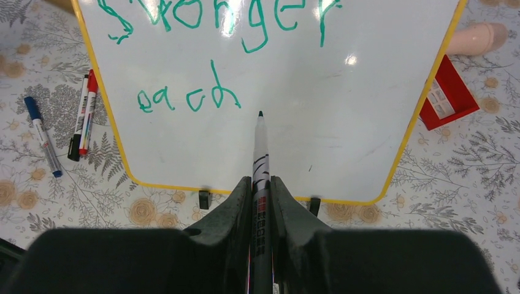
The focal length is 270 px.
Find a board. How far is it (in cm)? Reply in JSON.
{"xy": [324, 62], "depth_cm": 25.6}
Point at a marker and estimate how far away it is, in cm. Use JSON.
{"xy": [29, 101], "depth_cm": 41.5}
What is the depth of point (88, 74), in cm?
42.1
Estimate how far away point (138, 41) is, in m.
0.261
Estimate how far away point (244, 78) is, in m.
0.274
